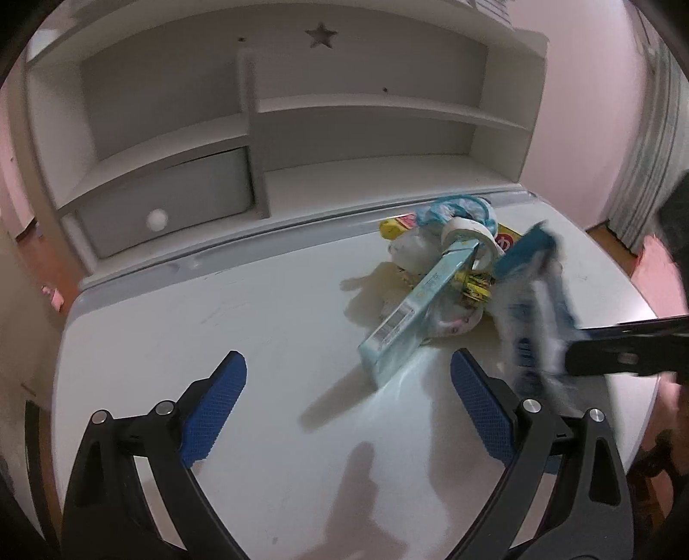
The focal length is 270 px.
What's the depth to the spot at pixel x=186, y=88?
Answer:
Approximately 243 millimetres
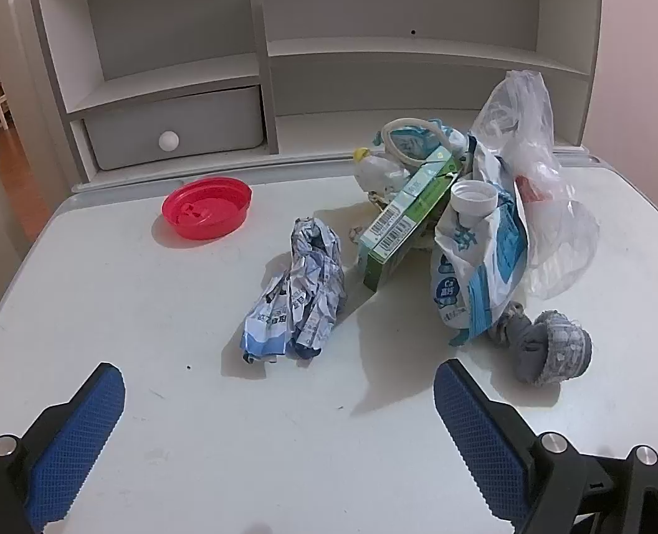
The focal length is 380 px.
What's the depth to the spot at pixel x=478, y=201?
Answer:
Approximately 214 millimetres
